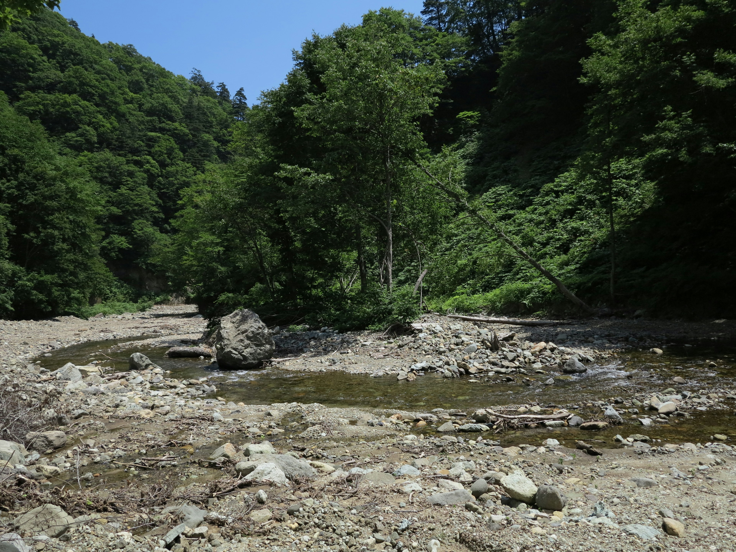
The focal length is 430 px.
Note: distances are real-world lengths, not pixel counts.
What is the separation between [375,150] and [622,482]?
13.1 metres

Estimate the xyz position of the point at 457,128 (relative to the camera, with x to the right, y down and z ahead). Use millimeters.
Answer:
(7530, -12341, 36250)

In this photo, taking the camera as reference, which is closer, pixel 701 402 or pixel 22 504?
pixel 22 504

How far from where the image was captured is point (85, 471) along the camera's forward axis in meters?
4.50

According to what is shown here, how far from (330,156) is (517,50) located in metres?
23.6

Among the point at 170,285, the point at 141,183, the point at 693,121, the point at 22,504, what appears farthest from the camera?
the point at 141,183

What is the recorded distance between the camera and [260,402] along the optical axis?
798cm

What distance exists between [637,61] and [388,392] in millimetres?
11344

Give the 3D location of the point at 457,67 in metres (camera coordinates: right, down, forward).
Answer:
(8.26, -19.24, 40.03)

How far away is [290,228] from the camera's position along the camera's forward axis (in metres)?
18.2

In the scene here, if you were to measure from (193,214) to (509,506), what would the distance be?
35.1 meters

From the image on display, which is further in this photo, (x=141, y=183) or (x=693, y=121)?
(x=141, y=183)

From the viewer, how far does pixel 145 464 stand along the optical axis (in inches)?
184

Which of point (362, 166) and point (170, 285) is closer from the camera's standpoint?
point (362, 166)

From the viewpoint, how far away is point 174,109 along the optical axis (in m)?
75.2

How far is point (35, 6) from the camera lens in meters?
6.11

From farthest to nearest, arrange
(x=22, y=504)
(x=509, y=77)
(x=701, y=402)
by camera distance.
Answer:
(x=509, y=77)
(x=701, y=402)
(x=22, y=504)

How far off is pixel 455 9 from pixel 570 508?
176 feet

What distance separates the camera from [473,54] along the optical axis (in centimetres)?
4412

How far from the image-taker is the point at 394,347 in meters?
12.3

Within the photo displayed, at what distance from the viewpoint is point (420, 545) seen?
3000mm

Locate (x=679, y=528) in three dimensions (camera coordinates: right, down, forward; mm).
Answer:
(2145, 1735, 2980)

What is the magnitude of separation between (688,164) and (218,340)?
12.8m
